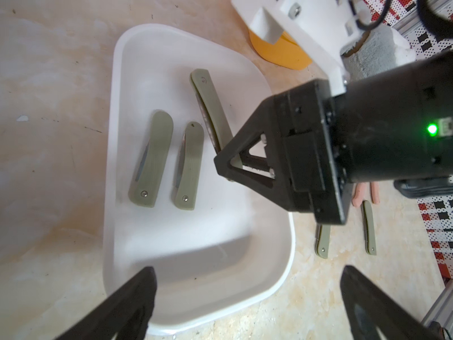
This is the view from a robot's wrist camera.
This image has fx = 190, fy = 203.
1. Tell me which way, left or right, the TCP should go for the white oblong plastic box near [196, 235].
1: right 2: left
2: left
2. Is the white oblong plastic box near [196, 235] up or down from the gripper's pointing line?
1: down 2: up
1: down
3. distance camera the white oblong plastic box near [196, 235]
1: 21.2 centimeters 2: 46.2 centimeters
1: 21.2 centimeters
